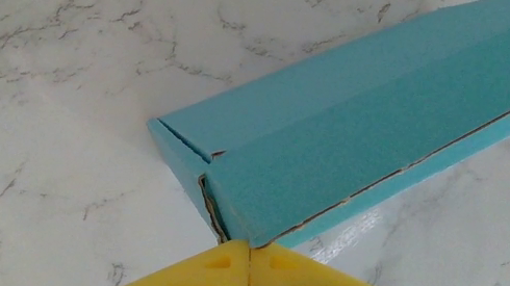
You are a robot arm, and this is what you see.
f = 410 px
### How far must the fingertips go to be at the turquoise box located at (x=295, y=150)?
0.030 m

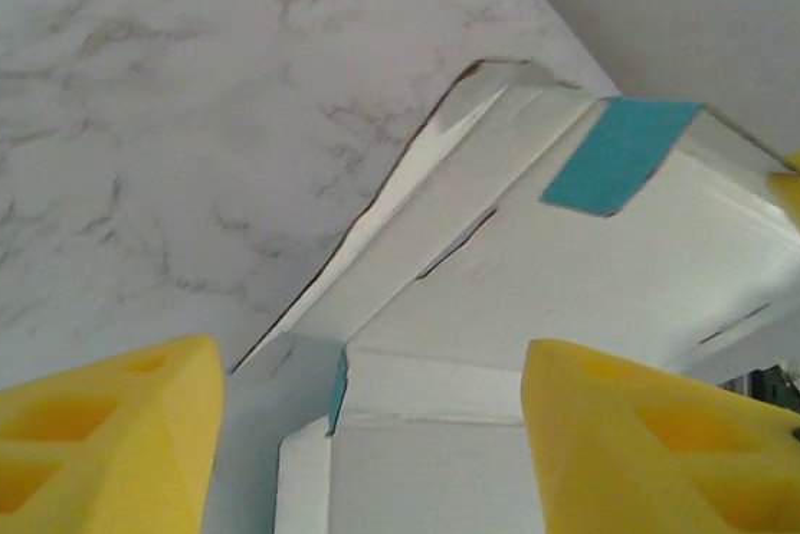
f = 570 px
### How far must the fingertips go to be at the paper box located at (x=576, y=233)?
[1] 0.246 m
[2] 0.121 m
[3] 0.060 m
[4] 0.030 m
2

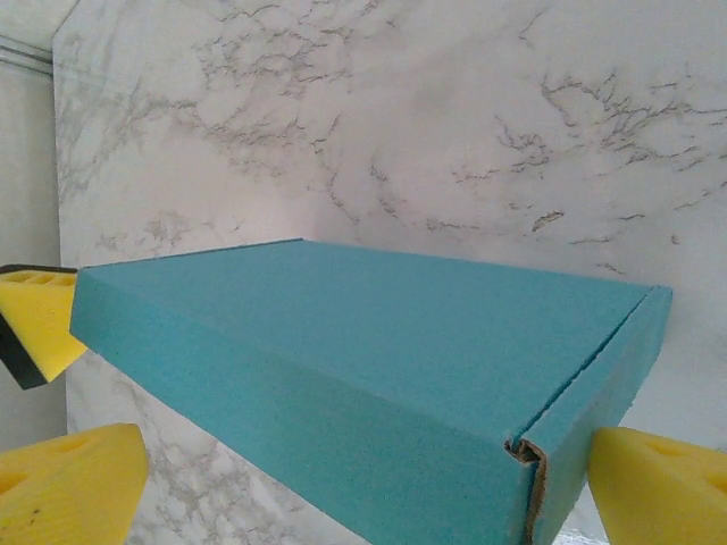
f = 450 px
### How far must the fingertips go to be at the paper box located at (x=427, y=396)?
0.020 m

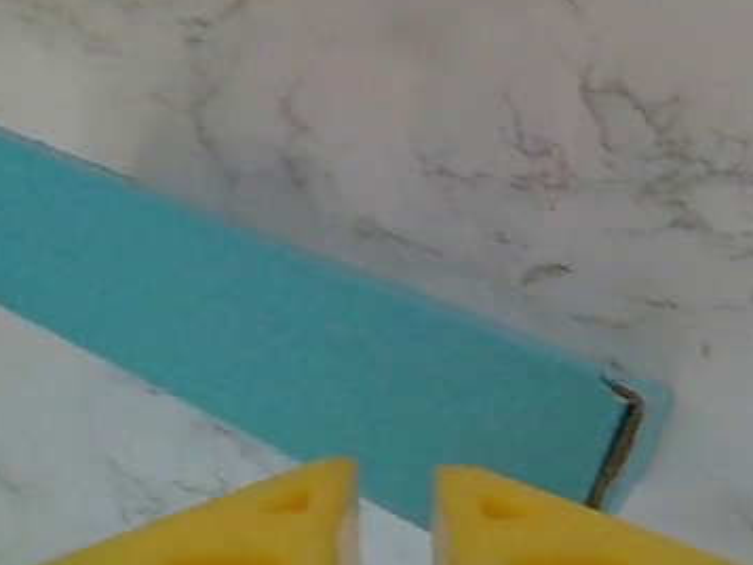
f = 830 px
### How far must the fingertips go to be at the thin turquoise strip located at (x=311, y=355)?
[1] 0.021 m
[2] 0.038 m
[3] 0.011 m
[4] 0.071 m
2

